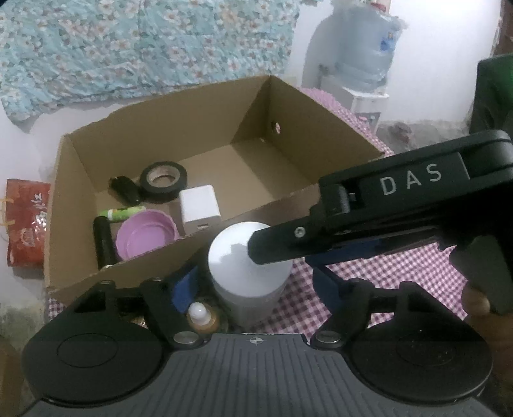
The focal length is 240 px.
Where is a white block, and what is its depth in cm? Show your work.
Position in the image: (199, 206)
Opposite edges: (180, 213), (217, 203)
Size in the image = sqrt((217 - 180)^2 + (213 - 203)^2) = 38 px
Physical size: about 4.0 cm
Distance = focal length * physical size / size in the image = 240 * 4.0 / 38 = 25.3 cm
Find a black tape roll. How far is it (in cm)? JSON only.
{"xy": [163, 181], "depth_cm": 30.3}
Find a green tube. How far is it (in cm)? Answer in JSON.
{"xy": [123, 213], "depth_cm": 25.3}
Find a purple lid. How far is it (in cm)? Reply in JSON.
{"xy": [146, 236], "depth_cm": 24.5}
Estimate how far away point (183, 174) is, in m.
0.297
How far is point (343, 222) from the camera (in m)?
0.073
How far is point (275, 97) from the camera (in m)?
0.318
